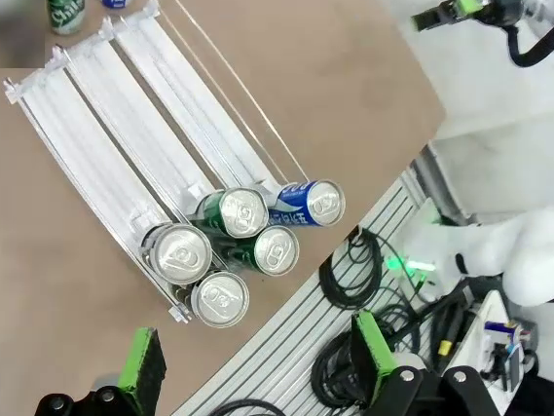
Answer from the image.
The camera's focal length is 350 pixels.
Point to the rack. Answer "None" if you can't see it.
(129, 131)

